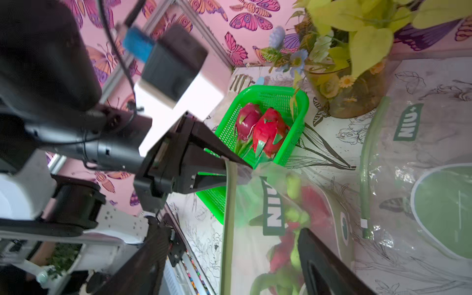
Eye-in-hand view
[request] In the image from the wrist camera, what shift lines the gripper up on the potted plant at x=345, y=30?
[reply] Right 148 millimeters and up 117 millimeters
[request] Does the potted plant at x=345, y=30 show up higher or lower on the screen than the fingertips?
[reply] Higher
